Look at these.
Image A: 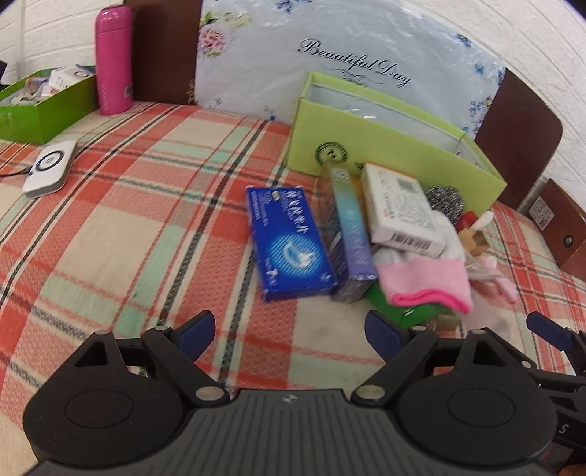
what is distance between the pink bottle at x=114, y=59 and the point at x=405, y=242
about 0.470 m
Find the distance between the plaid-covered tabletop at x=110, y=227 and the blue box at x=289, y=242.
about 0.158 m
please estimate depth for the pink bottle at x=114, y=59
about 0.278 m
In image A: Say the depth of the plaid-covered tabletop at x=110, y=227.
about 0.202 m
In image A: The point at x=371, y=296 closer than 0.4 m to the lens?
yes
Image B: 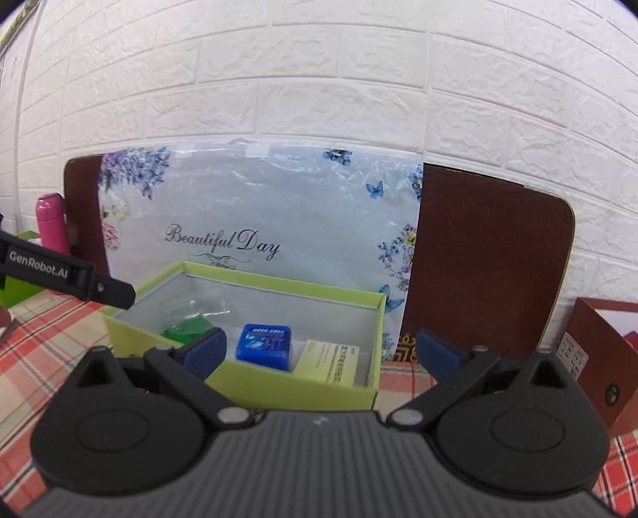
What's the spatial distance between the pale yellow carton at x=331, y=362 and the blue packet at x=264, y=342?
about 0.079 m
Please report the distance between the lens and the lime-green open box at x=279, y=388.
about 0.204 m
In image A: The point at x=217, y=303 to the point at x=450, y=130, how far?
about 0.429 m
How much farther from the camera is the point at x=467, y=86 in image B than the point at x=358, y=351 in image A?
0.083 m
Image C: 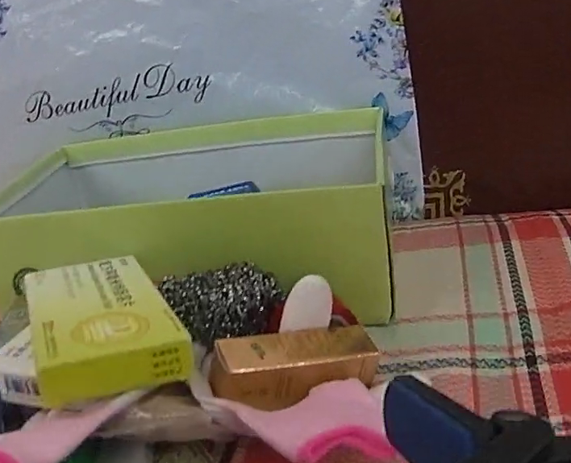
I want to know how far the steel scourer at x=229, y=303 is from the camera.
about 0.300 m
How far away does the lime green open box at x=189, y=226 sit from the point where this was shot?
about 0.329 m
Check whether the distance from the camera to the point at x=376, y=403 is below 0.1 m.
no
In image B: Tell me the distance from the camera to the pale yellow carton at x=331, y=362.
about 0.312 m
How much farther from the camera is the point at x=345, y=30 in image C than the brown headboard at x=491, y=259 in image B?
0.127 m
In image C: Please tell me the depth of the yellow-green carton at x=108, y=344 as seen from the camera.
about 0.237 m
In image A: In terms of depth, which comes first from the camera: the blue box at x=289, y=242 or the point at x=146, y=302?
the point at x=146, y=302
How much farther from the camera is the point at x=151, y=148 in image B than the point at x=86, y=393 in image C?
0.122 m
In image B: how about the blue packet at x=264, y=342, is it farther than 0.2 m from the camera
yes
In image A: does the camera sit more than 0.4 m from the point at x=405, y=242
no
